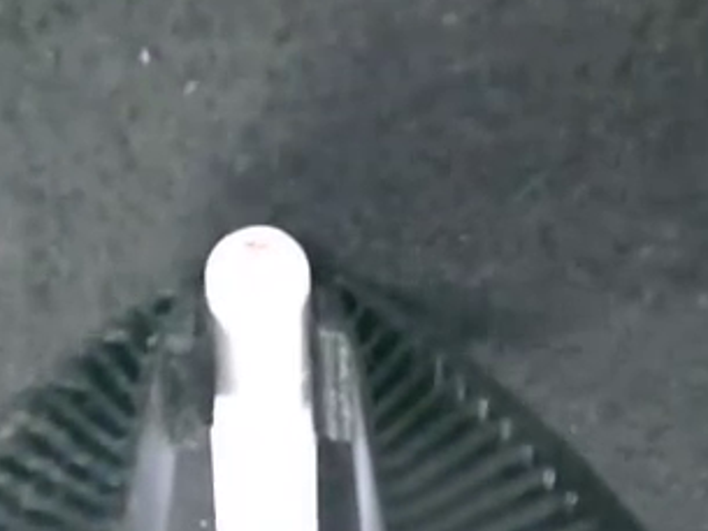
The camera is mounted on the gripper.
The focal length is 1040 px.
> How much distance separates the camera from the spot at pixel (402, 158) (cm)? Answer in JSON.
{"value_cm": 11.0}
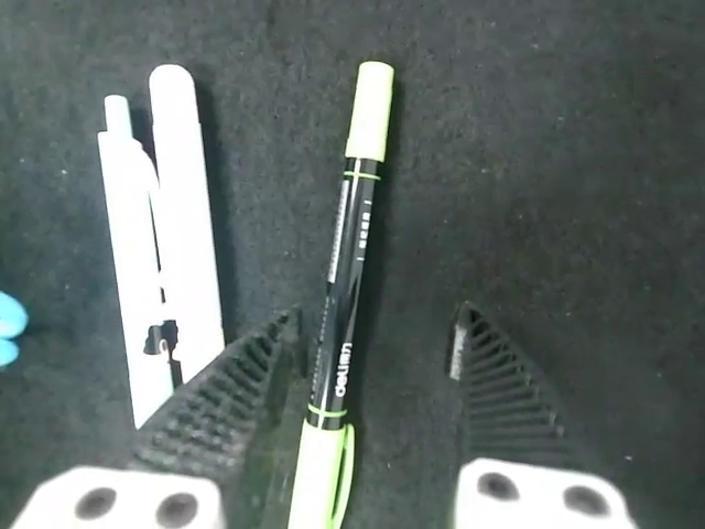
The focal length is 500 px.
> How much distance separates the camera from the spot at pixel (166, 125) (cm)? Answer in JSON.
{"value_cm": 13.7}
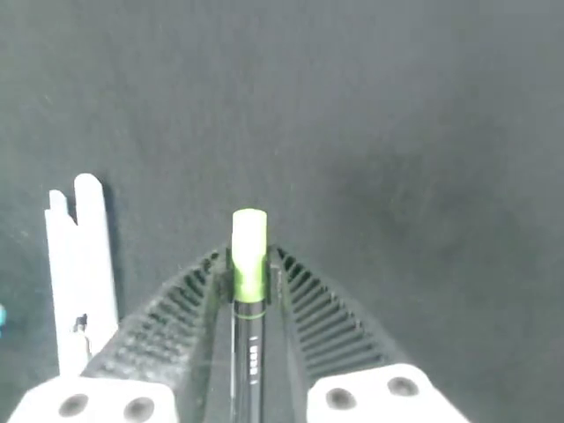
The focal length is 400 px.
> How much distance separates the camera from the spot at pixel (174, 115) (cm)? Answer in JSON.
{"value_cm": 23.5}
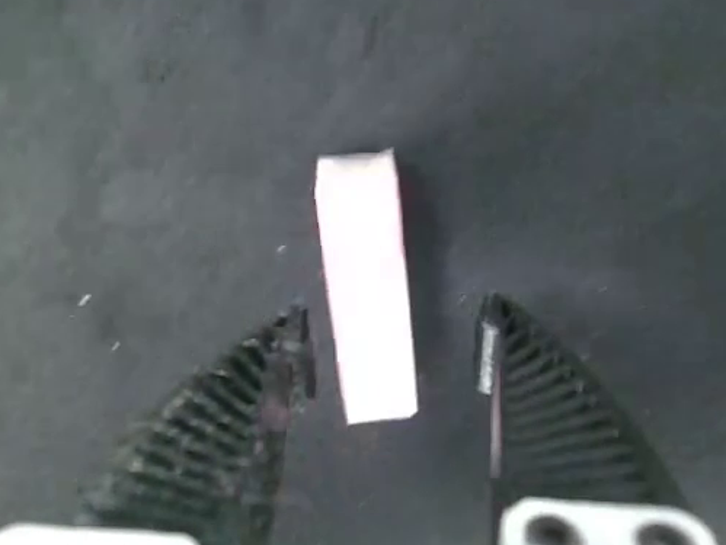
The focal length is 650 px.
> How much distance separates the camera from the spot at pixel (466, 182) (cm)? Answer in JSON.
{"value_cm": 14.6}
